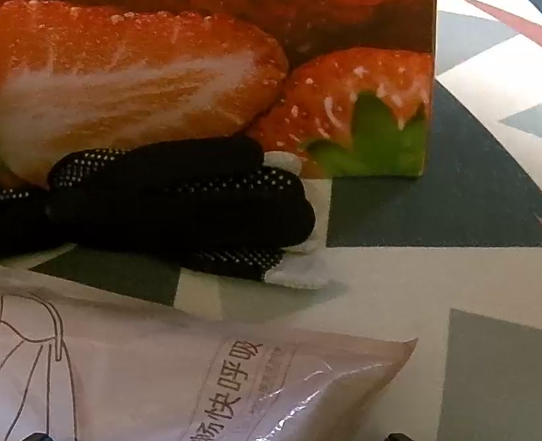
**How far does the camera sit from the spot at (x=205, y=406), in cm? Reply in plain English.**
From the viewpoint of this photo, the spot at (x=205, y=406) is 13.2 cm away.

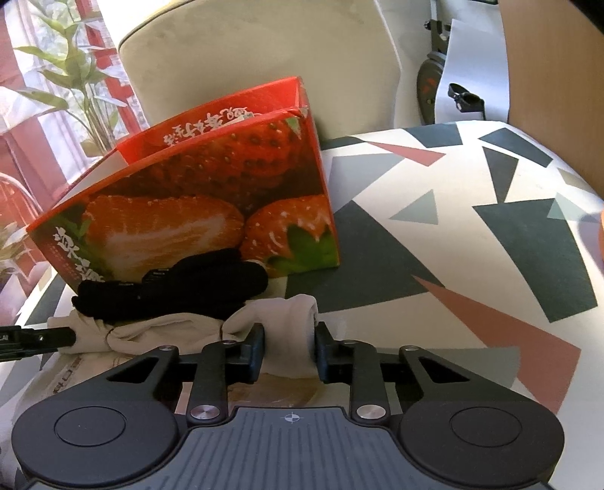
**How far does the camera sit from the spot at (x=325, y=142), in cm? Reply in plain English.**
From the viewpoint of this photo, the spot at (x=325, y=142) is 45.0 cm away.

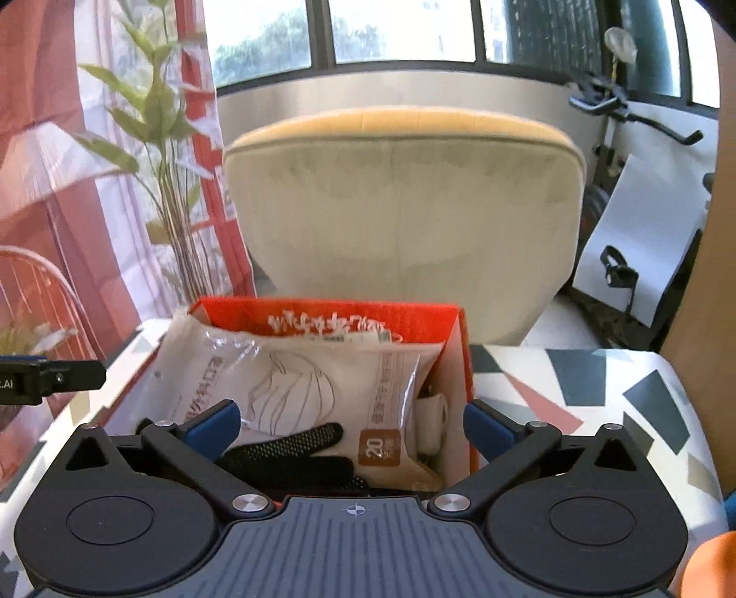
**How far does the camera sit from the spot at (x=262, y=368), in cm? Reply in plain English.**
From the viewpoint of this photo, the spot at (x=262, y=368) is 33.0 cm away.

